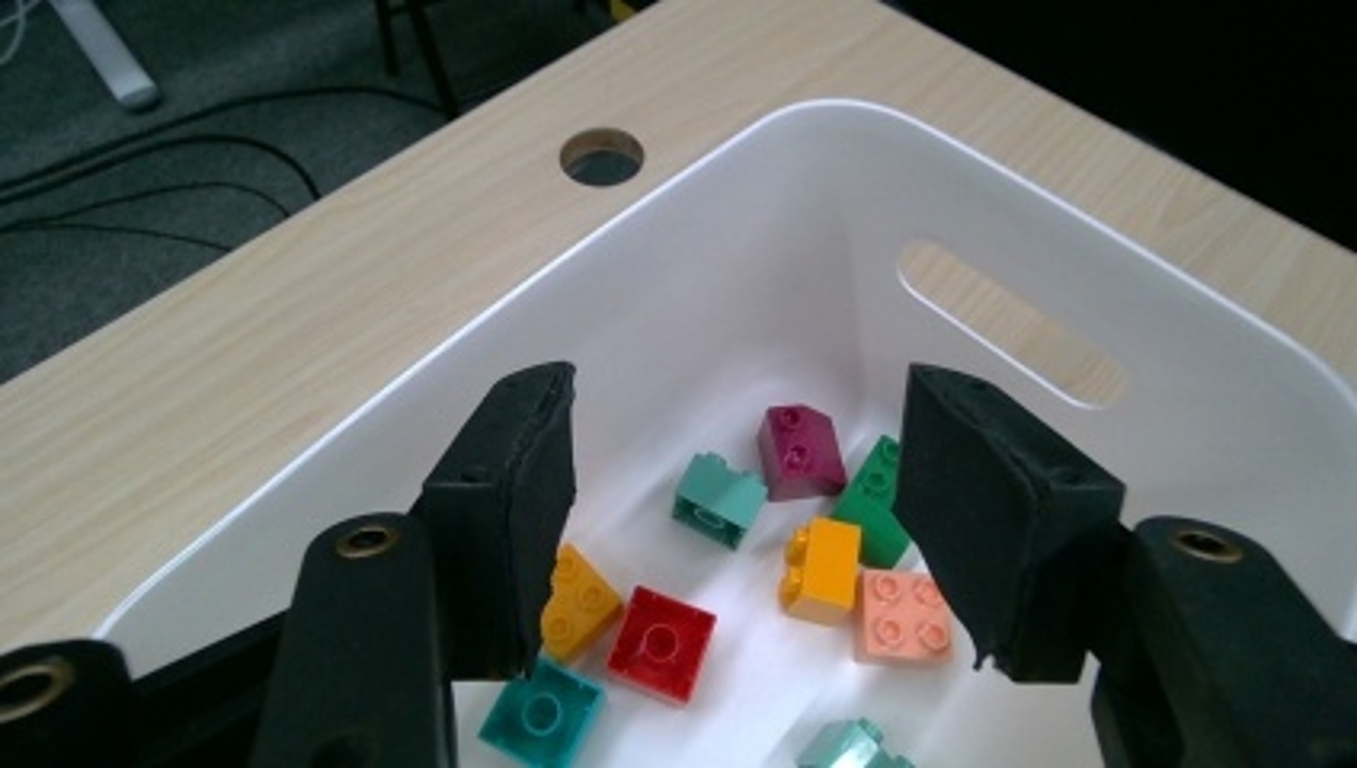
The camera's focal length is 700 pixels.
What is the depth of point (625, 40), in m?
0.461
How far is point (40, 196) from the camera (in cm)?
119.9
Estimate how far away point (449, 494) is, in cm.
7.2
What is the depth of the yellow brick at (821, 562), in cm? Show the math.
Actual span ≈ 3.7 cm
Opposite edges: (812, 618), (829, 520)
Span in pixels = √((829 - 812)² + (618 - 520)²) = 99 px
Depth = focal length × actual span / span in pixels = 700 × 3.7 / 99 = 26.2 cm
